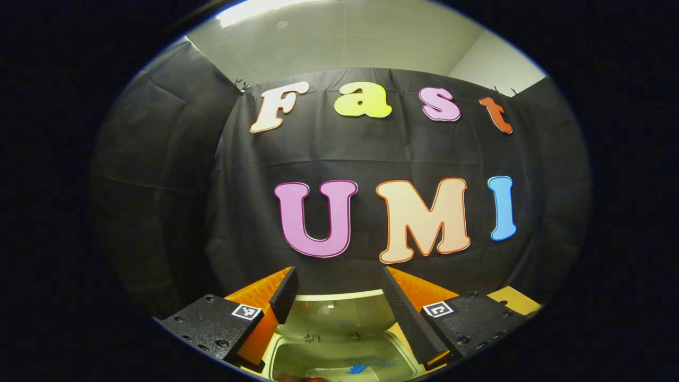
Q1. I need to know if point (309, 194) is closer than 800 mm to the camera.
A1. yes

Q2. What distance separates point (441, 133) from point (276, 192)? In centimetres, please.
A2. 65.9 cm

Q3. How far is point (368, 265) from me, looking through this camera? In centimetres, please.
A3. 50.1 cm

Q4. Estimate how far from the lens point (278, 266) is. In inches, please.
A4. 21.8 in

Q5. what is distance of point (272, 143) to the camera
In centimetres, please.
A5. 58.9 cm

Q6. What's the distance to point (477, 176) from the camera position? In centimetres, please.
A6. 47.3 cm

